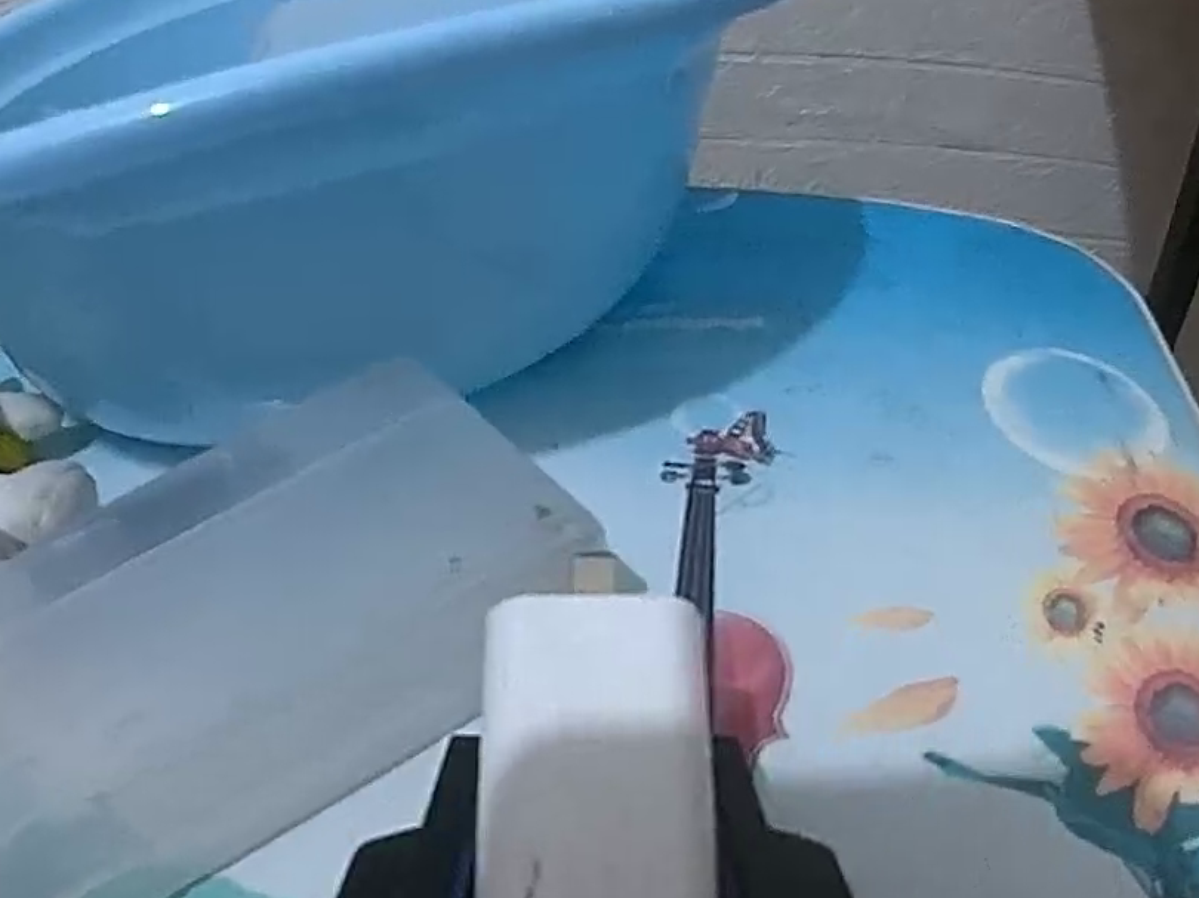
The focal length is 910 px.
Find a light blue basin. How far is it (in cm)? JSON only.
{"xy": [311, 163], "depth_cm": 12.6}
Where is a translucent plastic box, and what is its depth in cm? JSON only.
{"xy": [252, 636], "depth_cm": 12.2}
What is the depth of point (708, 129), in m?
0.675
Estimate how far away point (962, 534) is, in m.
0.169
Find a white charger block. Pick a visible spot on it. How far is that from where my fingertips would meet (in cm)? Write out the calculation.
Where the fingertips would meet: at (604, 774), depth ~ 12.9 cm
White charger block: at (592, 784), depth ~ 9.7 cm
Ahead = object depth - fingertip depth = 9.7 - 12.9 = -3.2 cm
Right of the fingertips ~ -0.2 cm
Down from the fingertips ~ -0.8 cm
Distance = sqrt(ahead**2 + right**2 + down**2) = sqrt((-3.2)**2 + (-0.2)**2 + (-0.8)**2) = 3.3 cm
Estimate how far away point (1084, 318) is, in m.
0.222
